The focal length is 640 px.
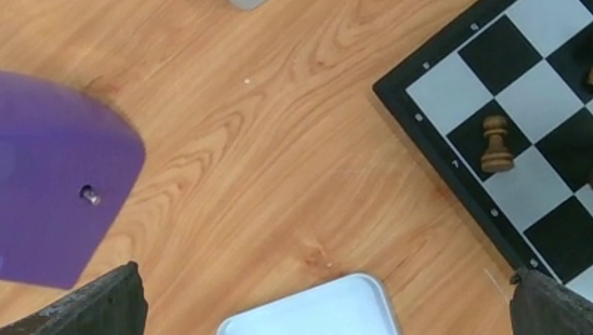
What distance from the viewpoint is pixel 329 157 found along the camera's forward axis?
367mm

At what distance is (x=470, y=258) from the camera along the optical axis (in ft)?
1.103

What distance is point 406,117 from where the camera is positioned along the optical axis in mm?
341

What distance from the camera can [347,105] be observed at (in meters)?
0.368

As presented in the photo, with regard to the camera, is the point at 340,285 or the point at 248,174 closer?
the point at 340,285

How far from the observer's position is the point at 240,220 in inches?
14.86

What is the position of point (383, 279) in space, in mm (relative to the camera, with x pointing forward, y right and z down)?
(348, 48, 62)

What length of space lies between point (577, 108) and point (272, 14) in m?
0.182

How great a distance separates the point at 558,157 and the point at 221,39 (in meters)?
0.207

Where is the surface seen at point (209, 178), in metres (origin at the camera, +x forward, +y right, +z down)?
(0.387, -0.051, 0.007)

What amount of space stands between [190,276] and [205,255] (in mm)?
15

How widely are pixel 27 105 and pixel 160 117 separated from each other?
0.085 meters

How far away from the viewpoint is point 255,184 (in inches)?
14.87

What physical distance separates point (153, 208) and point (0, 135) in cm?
10.9

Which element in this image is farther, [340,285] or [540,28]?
[340,285]

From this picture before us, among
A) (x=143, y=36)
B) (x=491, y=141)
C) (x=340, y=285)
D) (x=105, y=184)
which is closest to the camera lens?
(x=491, y=141)

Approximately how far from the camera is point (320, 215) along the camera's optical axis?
0.364 meters

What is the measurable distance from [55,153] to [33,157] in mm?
13

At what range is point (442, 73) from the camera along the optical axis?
338mm

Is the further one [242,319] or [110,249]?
[110,249]

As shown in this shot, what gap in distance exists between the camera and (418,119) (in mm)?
339

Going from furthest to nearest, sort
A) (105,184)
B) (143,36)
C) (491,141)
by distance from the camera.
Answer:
(143,36) > (105,184) > (491,141)

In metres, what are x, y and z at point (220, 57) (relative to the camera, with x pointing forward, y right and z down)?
(0.395, -0.045, -0.066)
